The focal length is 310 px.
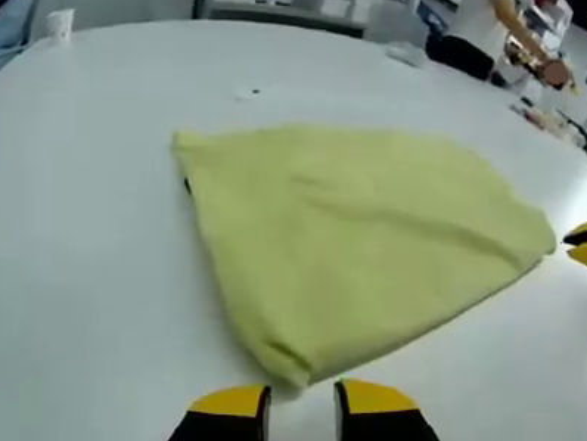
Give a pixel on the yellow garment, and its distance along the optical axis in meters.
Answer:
(354, 242), 0.202 meters

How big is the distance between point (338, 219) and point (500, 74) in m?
2.349

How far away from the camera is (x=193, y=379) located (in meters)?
0.124

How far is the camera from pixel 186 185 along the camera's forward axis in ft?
0.705

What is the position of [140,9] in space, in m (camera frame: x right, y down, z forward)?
(-0.574, -0.793, 0.871)

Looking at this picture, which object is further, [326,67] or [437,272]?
[326,67]

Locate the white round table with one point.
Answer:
(22,272)

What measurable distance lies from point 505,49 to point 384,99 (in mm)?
1323

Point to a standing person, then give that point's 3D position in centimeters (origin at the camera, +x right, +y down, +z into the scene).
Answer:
(480, 14), at (83.6, -97.7, 102.2)

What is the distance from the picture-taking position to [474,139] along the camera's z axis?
1.495 feet

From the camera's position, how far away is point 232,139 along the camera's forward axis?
0.264 metres

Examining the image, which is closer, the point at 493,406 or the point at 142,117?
the point at 493,406

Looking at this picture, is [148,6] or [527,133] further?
[148,6]

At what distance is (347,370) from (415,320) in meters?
0.055

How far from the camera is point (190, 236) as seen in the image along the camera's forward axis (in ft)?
0.604

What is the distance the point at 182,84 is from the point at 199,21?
553mm

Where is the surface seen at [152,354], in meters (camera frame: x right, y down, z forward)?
(-0.068, 0.062, 0.128)

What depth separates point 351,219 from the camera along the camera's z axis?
218 mm

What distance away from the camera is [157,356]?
0.420 feet

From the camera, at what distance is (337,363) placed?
14.2 centimetres
